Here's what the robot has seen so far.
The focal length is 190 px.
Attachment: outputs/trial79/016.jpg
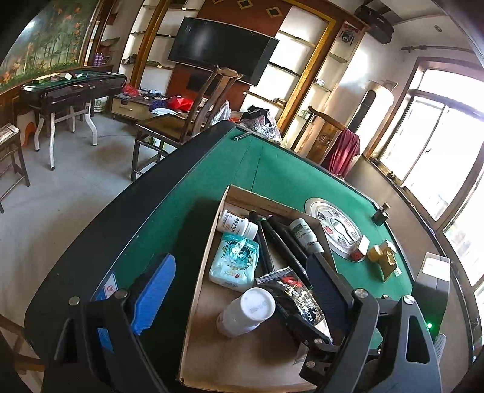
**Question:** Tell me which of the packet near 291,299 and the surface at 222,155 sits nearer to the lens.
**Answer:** The packet near 291,299 sits closer.

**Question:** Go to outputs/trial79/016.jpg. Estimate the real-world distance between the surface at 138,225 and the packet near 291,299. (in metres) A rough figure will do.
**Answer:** 0.22 meters or so.

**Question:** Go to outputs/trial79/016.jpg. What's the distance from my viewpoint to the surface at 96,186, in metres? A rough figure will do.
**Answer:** Estimated at 1.08 meters.

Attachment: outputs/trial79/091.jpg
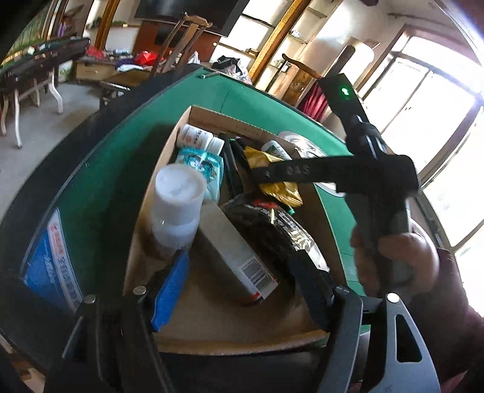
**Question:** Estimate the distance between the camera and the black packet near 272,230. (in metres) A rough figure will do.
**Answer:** Roughly 0.16 meters.

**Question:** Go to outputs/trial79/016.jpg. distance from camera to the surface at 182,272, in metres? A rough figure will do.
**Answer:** Around 0.21 meters.

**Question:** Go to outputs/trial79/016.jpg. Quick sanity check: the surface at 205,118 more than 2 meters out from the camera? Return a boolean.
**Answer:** False

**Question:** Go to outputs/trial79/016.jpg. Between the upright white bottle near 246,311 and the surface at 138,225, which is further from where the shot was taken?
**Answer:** The surface at 138,225 is the farther one.

